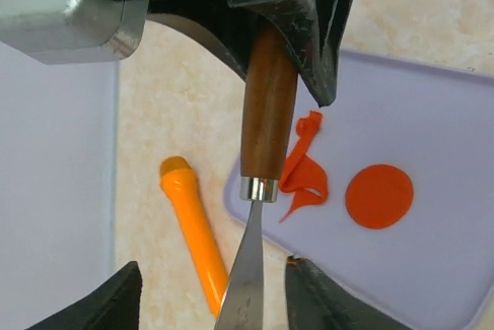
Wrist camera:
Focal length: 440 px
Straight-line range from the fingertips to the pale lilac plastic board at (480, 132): 0.329 meters.
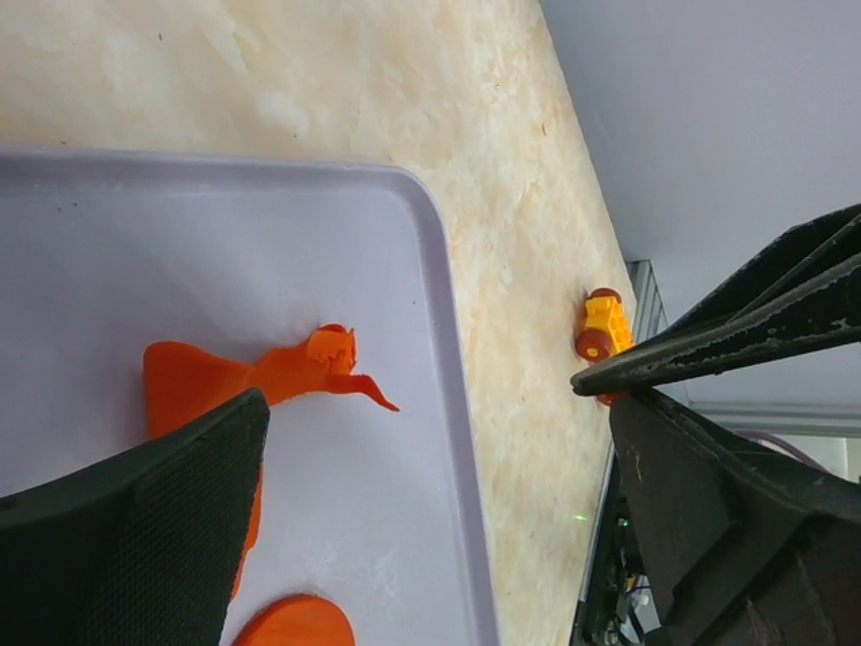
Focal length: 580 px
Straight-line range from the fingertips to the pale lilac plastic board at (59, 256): 0.107 meters.
